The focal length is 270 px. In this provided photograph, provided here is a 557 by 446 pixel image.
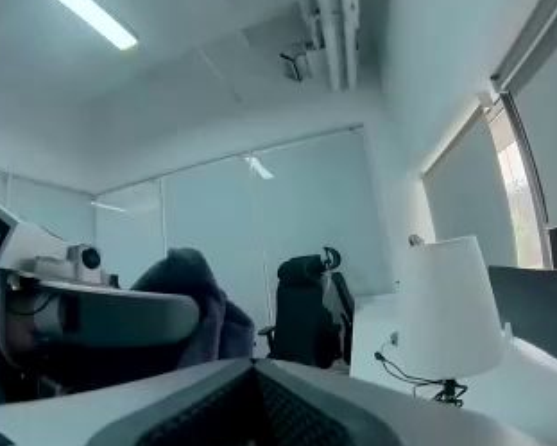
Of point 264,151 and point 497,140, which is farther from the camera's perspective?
point 264,151

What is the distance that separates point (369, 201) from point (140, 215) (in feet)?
9.632

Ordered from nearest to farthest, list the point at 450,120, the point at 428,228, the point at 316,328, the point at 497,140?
1. the point at 497,140
2. the point at 450,120
3. the point at 316,328
4. the point at 428,228

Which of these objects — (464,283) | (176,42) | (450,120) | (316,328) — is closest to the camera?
(464,283)

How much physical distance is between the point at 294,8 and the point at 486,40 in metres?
2.636

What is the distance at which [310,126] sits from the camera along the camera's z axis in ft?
9.665

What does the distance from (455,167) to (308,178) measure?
5.088 feet

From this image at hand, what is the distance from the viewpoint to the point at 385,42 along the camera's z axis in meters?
2.131

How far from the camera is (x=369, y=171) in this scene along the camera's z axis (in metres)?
2.745

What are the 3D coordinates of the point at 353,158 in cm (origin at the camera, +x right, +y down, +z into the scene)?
(80.2, -68.6, 280.9)

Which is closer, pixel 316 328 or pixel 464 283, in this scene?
pixel 464 283

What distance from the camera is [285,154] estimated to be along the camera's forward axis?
9.875 feet

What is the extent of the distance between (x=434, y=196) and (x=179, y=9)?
315.5 cm

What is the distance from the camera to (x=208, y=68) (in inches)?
128.22

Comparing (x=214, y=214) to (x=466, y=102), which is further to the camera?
(x=214, y=214)

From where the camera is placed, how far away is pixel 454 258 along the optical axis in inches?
12.51

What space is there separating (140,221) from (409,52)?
3545 mm

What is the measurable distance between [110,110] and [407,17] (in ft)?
14.272

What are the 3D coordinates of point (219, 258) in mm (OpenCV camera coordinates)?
(-684, 415, 3064)

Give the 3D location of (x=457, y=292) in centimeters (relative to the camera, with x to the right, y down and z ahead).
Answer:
(23.0, 8.8, 30.8)

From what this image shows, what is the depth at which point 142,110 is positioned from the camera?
3.652 m

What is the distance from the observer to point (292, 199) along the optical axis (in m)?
2.923

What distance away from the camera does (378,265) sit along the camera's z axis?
2608mm
